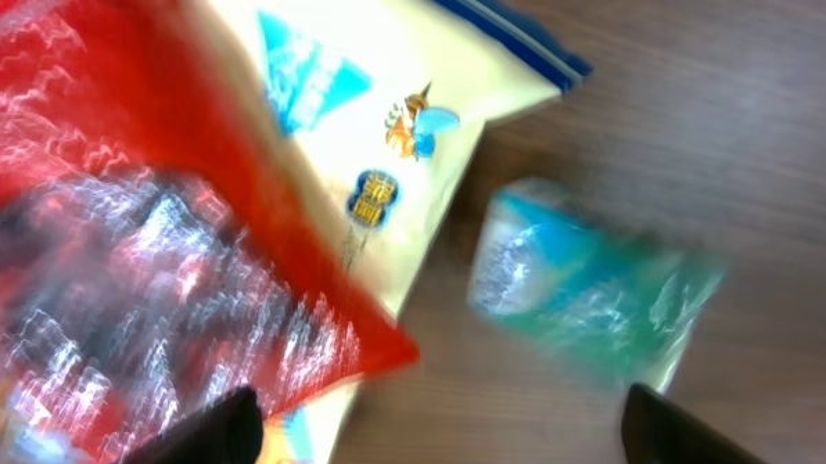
What is the depth gap between the gripper fingertips and the red pouch near [117, 101], along the approach direction only?
Answer:
2.2 centimetres
What is the depth gap between the gripper fingertips and the green packet near [588, 286], along the approach direction only?
Answer:
9.8 centimetres
Compute the lateral displacement of the red pouch near [117, 101] from the center of the fingertips.
Answer:
6.4 centimetres to the left
